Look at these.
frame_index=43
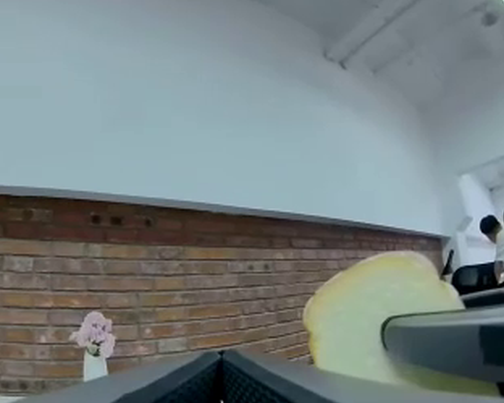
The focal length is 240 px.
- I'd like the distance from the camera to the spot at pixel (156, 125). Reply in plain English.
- 83.6 centimetres.
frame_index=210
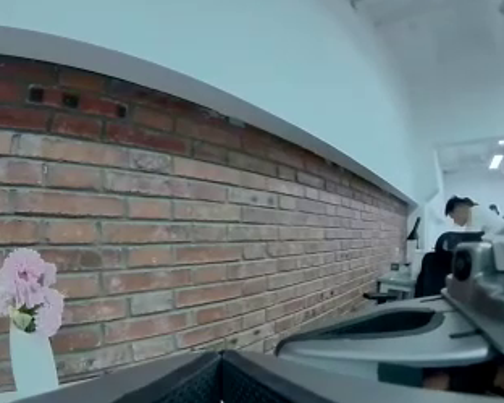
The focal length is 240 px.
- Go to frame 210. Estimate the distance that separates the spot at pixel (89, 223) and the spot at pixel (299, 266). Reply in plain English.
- 76.9 centimetres or so.
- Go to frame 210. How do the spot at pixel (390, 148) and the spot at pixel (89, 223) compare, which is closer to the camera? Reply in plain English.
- The spot at pixel (89, 223) sits closer.
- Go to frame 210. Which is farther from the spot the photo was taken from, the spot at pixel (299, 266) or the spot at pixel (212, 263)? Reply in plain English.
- It would be the spot at pixel (299, 266).
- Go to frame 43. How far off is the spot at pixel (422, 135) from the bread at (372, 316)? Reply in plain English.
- I get 324.1 centimetres.
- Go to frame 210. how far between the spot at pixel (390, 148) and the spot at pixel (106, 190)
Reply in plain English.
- Somewhere around 175.5 centimetres.
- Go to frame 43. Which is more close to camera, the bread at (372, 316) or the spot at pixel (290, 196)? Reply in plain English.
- The bread at (372, 316), it seems.
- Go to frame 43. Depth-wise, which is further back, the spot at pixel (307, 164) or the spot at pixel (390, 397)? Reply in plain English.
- The spot at pixel (307, 164) is deeper.
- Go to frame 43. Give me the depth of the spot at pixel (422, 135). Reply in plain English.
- Estimated at 260.6 centimetres.
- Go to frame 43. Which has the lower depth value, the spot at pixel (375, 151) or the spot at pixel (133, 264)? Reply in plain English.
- The spot at pixel (133, 264).
